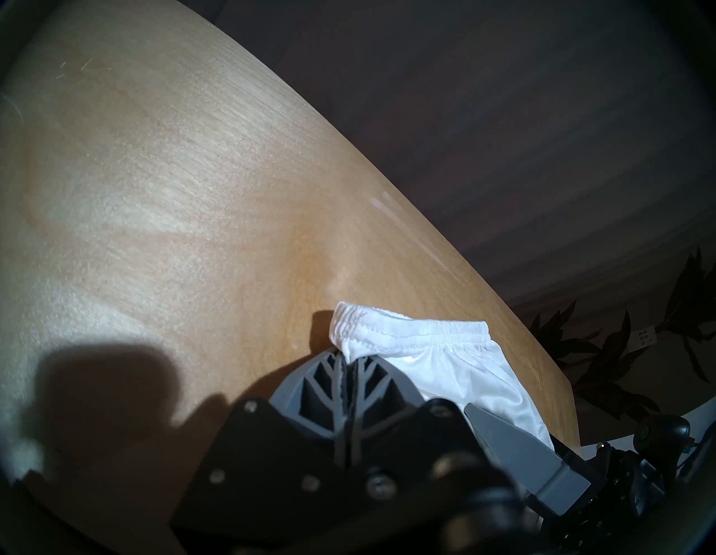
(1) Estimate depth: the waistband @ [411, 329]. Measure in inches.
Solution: 5.5 inches.
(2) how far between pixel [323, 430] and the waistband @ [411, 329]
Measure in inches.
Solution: 3.1 inches.
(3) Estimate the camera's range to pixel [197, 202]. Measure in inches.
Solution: 4.2 inches.
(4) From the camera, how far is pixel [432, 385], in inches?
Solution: 5.7 inches.
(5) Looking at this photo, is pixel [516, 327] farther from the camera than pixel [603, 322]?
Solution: No.
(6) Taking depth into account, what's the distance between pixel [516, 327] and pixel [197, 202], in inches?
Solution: 16.0 inches.
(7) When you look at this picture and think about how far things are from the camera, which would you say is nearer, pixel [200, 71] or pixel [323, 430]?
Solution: Pixel [323, 430].
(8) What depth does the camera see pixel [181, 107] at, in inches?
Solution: 4.6 inches.
